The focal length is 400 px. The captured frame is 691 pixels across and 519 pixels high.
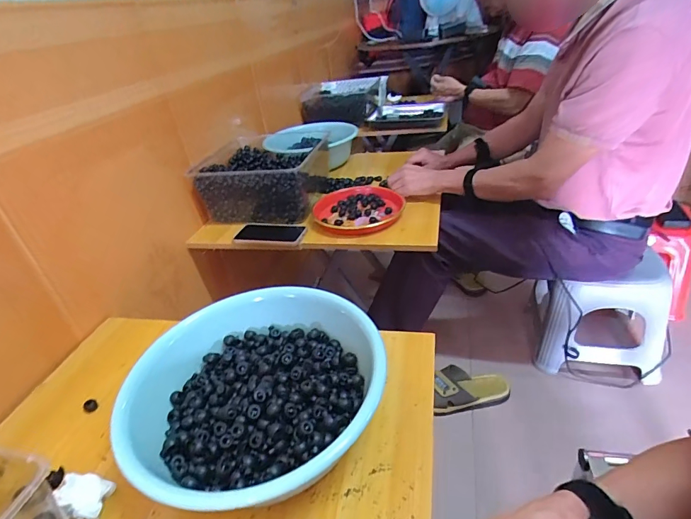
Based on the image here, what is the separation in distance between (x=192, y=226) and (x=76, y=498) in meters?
0.652

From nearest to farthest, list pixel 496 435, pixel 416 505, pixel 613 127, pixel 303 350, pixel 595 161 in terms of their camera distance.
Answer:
1. pixel 416 505
2. pixel 303 350
3. pixel 613 127
4. pixel 595 161
5. pixel 496 435

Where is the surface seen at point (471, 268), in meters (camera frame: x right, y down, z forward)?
(0.302, 0.021, 0.953)

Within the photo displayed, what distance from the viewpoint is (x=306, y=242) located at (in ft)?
2.848

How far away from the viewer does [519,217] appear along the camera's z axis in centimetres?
89.5

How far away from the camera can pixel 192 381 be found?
1.683 feet

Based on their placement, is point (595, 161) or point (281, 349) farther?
point (595, 161)

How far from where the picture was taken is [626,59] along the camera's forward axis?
650 millimetres

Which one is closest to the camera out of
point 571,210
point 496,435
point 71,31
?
point 71,31

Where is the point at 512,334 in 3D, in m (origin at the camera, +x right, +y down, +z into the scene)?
(0.529, 0.237, 1.265)

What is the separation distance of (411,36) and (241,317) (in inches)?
57.98

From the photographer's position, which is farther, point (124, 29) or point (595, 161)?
point (595, 161)

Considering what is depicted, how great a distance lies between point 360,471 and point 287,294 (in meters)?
0.253

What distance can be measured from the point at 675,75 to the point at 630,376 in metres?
0.743

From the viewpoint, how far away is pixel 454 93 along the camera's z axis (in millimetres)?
1534

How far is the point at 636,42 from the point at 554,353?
0.739 meters

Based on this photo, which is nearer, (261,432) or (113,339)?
(261,432)

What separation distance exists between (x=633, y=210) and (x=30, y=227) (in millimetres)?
1086

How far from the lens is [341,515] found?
1.330 feet

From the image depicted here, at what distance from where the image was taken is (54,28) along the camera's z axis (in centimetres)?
58.0

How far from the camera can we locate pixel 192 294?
37.06 inches

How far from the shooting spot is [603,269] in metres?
0.882

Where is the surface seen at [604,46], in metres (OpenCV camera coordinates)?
(0.430, -0.352, 0.660)
